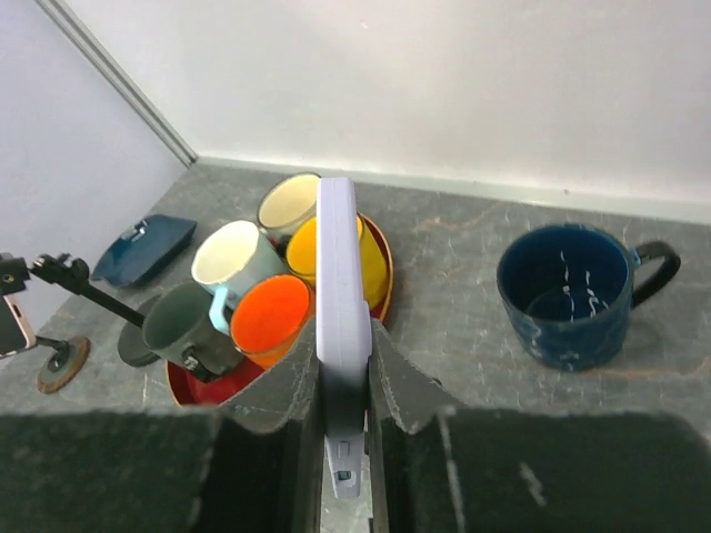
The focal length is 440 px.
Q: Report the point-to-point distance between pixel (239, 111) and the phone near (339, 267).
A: 26.7 inches
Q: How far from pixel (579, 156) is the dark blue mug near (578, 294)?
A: 6.1 inches
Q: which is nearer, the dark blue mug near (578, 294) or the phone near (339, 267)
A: the phone
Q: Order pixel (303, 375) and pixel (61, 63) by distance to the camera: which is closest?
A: pixel (303, 375)
